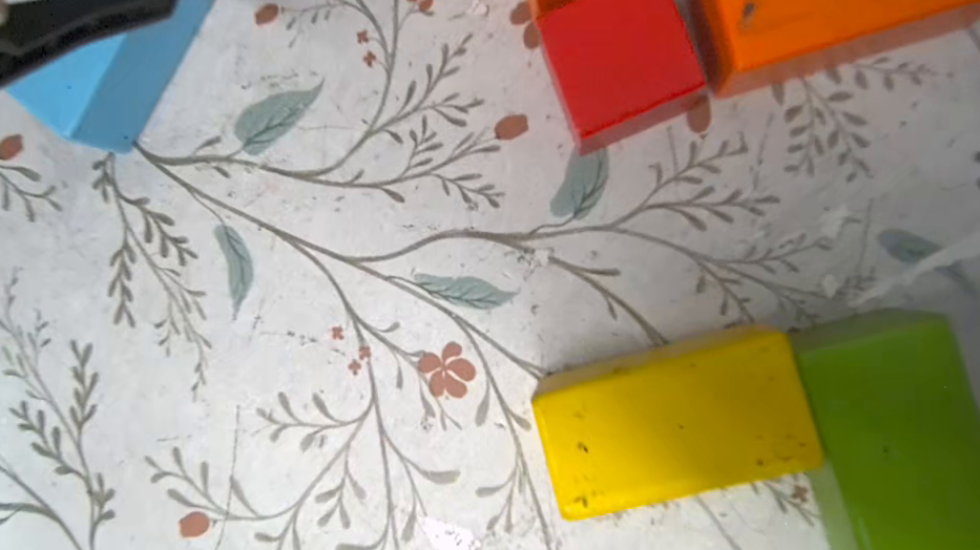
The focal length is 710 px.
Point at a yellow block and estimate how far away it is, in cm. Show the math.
Location: (659, 425)
Endpoints: (546, 456), (803, 391)
Size in pixels = sqrt((803 - 546)^2 + (456 - 391)^2) = 265 px
Physical size: about 5.8 cm
Depth = focal length * physical size / size in pixels = 710 * 5.8 / 265 = 15.5 cm
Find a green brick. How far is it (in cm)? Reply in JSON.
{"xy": [911, 490], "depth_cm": 14.7}
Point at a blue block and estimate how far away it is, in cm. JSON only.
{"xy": [91, 92], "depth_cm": 20.1}
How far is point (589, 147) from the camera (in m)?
0.179
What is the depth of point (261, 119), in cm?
21.7
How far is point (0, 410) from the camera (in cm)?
23.6
